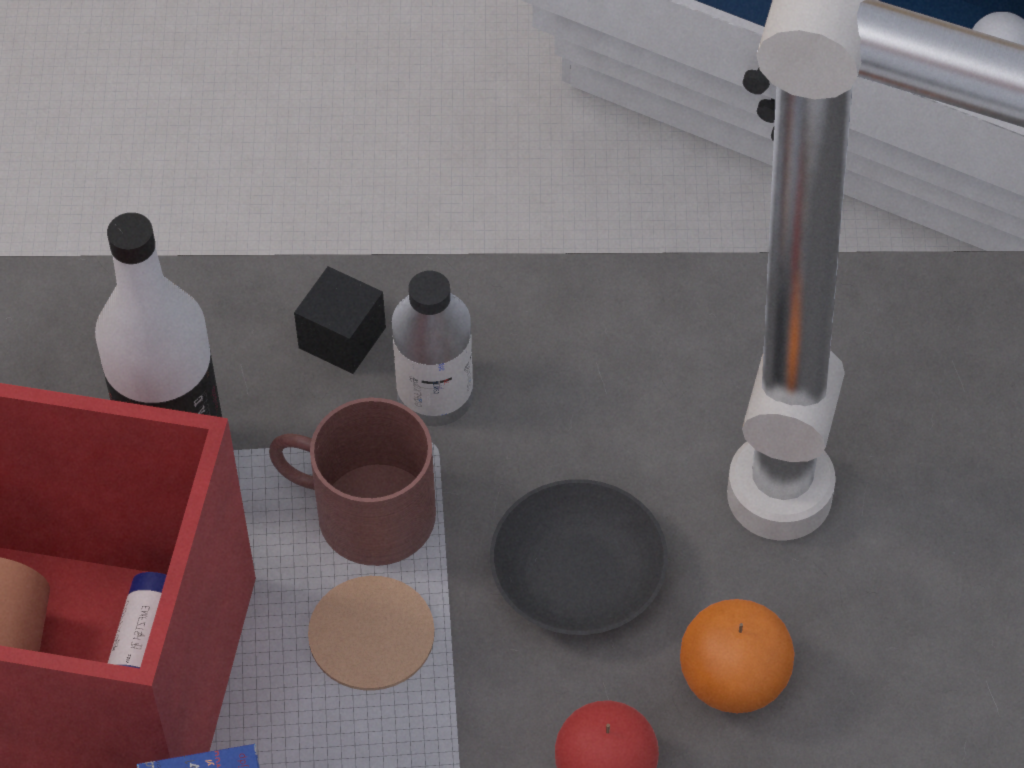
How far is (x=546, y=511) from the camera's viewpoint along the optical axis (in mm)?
2018

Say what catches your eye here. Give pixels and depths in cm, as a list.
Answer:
- coaster [371, 633]: 197.6 cm
- bowl [578, 557]: 201.0 cm

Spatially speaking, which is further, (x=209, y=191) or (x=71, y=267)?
(x=209, y=191)

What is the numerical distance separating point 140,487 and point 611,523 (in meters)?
0.35

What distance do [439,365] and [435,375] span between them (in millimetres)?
13

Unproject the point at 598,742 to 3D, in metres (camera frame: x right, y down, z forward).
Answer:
(0.059, 0.243, 1.863)

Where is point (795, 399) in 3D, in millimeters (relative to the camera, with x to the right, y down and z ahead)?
(195, 11, 1886)

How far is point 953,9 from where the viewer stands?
9.349ft

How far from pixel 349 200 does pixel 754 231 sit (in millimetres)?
460

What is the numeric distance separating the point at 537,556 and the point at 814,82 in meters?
0.54

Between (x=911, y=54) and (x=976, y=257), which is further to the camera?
(x=976, y=257)

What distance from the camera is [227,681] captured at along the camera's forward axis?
1958 millimetres

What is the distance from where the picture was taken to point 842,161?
168.3 cm

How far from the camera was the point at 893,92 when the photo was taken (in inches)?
105.96

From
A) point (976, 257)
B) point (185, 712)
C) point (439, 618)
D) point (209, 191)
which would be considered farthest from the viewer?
point (209, 191)

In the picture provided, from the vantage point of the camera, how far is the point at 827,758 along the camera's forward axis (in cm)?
192.7

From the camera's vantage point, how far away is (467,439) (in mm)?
2071

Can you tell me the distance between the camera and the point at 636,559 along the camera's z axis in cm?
200.3
